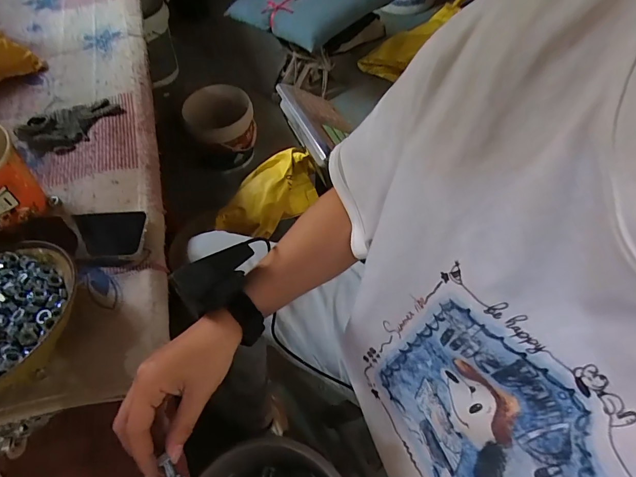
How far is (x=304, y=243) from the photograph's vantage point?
36.5 centimetres

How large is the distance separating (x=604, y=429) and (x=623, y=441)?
1.0cm

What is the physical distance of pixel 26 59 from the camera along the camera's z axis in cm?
67.7

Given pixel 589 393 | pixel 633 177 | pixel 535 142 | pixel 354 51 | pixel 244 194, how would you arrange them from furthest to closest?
pixel 354 51 → pixel 244 194 → pixel 589 393 → pixel 535 142 → pixel 633 177

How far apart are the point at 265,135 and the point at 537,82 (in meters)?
1.19

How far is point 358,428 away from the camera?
76.6 cm

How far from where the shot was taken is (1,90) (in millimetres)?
662

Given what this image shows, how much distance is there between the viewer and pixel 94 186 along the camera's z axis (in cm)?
53.3

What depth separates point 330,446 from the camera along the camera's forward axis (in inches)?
29.41

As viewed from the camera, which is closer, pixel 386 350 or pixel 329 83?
pixel 386 350

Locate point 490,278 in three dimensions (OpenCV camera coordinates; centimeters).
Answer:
(9.8, 2.3, 23.4)

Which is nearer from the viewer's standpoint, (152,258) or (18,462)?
(18,462)

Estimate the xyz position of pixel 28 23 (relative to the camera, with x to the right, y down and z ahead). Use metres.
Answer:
(-0.635, -0.473, 0.777)

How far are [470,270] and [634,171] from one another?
0.311 ft

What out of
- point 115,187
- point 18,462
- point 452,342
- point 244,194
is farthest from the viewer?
point 244,194

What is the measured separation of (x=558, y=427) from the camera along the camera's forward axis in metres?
0.22

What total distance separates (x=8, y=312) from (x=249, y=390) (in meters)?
0.41

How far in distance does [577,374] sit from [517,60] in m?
0.17

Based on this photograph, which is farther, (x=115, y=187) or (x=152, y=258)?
(x=115, y=187)

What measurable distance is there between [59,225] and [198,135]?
59.1 centimetres

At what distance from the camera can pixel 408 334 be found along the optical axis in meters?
0.33

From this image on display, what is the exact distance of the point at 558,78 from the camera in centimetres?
18.6

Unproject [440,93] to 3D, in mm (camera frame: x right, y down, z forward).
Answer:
(67, -81, 222)
